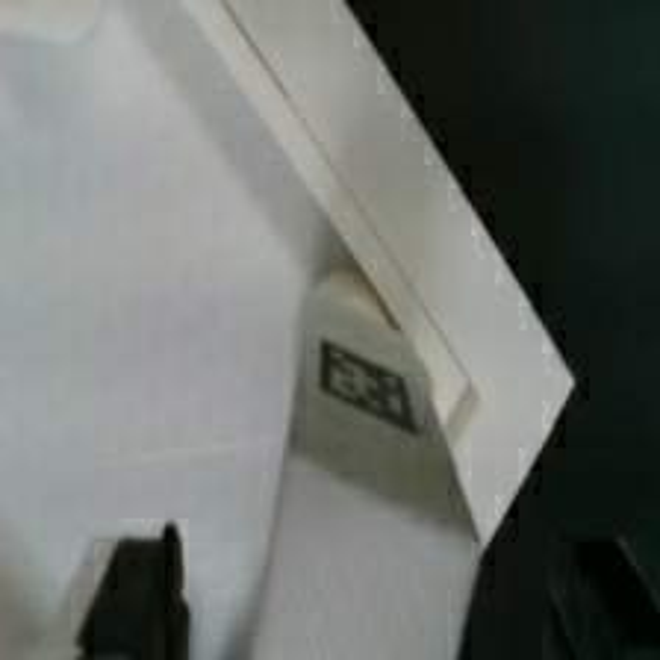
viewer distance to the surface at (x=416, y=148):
5.0 in
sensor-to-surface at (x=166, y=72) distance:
5.9 in
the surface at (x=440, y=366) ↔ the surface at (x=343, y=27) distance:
2.4 in
